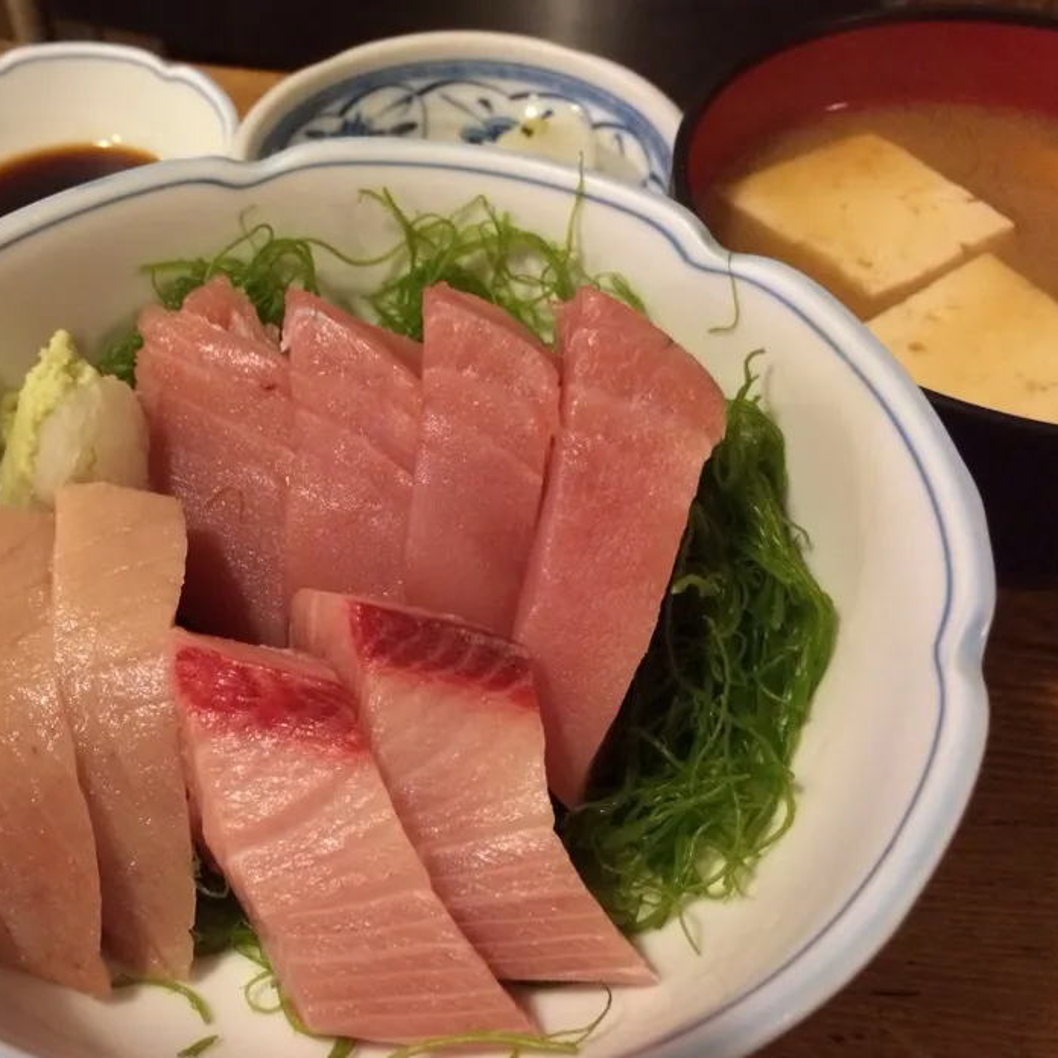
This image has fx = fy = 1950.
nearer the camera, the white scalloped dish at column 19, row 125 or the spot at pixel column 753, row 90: spot at pixel column 753, row 90
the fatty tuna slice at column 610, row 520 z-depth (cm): 28.9
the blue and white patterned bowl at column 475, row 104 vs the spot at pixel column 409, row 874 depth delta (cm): 15.4
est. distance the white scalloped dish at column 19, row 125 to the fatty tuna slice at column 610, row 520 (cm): 21.4
